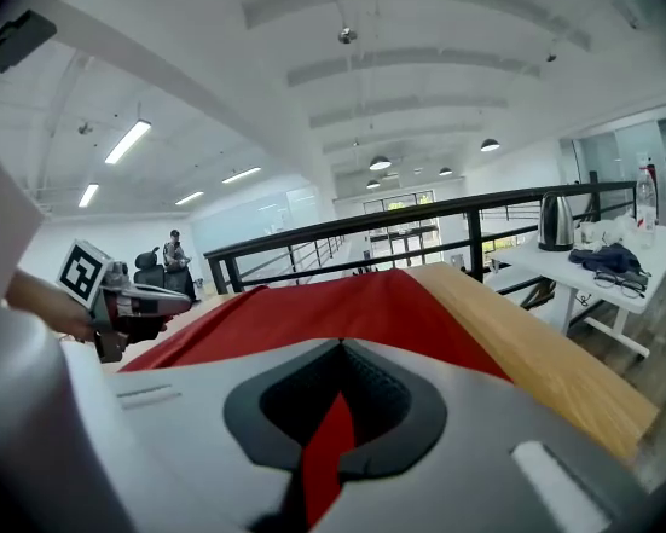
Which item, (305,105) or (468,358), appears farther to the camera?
(305,105)

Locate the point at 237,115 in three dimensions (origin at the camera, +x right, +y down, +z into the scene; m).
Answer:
(-0.874, -1.326, 1.230)

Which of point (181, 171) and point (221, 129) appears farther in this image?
point (181, 171)

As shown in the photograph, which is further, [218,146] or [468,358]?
[218,146]

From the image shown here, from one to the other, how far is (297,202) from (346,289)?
545.2 cm

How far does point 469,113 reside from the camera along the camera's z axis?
3317mm

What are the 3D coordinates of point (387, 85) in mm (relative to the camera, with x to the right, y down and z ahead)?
(1098, -3740, 2676)

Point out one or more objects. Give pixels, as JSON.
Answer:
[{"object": "kettle", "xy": [554, 222]}]

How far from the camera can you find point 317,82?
2.48 metres

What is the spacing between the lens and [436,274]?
612 mm

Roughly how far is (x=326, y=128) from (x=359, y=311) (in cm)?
512.3

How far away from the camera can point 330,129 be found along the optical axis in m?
4.13

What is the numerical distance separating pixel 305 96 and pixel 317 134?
1469 mm

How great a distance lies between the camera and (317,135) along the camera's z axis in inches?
170.89

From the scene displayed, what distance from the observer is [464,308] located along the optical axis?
37.0 cm

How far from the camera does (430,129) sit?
4312 millimetres

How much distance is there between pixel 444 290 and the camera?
0.48 meters

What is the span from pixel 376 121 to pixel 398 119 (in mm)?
610
